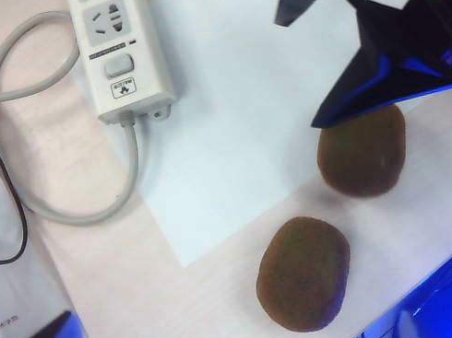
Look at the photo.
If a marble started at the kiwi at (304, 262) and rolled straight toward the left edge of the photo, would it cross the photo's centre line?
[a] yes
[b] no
a

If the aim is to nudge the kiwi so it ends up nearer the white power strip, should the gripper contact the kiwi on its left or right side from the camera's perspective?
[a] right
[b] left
a

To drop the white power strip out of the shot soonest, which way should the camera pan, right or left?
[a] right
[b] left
a

